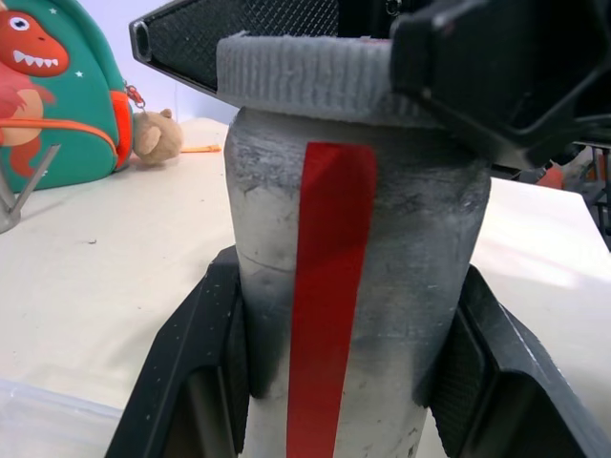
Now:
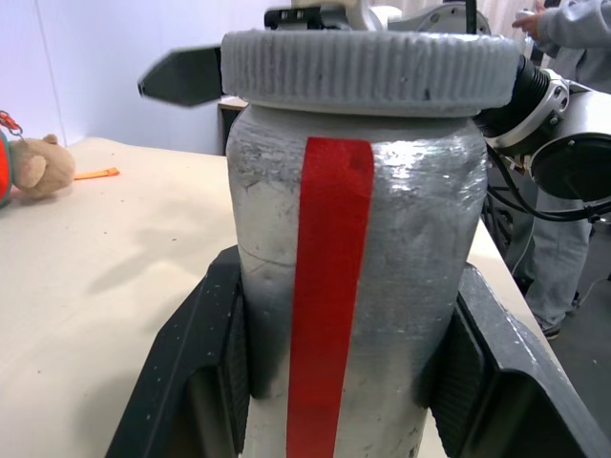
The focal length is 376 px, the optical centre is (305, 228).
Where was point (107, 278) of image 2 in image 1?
[203, 243]
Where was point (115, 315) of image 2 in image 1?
hidden
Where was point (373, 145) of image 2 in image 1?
moved
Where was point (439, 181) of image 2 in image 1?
moved
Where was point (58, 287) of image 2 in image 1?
[161, 246]
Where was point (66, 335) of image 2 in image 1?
[164, 289]
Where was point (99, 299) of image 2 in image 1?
[195, 261]
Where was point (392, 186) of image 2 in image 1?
moved
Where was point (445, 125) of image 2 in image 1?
moved
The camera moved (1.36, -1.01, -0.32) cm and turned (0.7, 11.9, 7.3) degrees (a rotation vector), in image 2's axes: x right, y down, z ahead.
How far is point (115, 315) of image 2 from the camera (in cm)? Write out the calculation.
In image 1: hidden, so can't triangulate
Depth by eye ≈ 33.3 cm
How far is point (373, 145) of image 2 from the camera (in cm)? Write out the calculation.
In image 1: it moved, so can't triangulate
Depth by eye ≈ 5.6 cm
